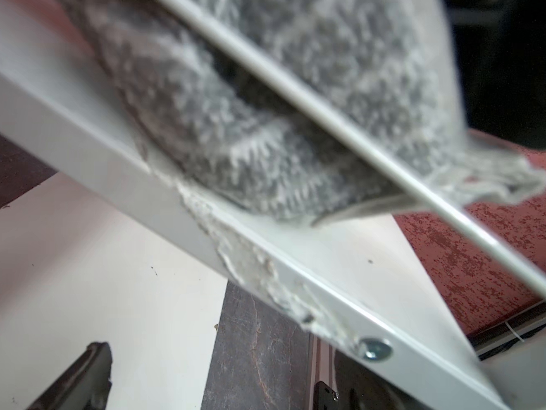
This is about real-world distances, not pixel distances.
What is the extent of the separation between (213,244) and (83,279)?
19.4 cm

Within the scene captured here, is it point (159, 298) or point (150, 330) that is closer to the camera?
point (150, 330)

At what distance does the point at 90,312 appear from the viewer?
18.0 centimetres

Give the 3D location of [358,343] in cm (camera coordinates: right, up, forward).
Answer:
(1.8, -2.8, 6.6)

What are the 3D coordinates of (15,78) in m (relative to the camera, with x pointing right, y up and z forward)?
(-0.044, 0.020, 0.040)

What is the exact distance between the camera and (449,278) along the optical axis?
64.2 cm

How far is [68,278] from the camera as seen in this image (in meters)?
0.18

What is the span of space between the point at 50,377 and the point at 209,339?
11.6 cm

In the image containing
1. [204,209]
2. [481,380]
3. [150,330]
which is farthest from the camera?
[150,330]

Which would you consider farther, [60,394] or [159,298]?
[159,298]

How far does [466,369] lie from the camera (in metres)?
0.07

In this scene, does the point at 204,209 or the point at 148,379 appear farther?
the point at 148,379

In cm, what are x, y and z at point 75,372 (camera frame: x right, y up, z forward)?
(-5.5, -4.4, 7.0)

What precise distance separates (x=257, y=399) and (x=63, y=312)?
0.35 metres

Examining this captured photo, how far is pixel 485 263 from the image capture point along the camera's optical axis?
2.031ft

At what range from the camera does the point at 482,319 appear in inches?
26.05

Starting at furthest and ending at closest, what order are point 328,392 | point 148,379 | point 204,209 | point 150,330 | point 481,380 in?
point 328,392 > point 150,330 > point 148,379 > point 481,380 > point 204,209

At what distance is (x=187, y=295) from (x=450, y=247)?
0.56 metres

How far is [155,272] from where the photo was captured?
9.39 inches

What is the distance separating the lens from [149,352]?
19.2 cm

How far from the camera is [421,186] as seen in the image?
57mm

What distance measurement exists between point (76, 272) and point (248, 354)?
0.35 metres

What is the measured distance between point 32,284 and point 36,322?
0.086 feet
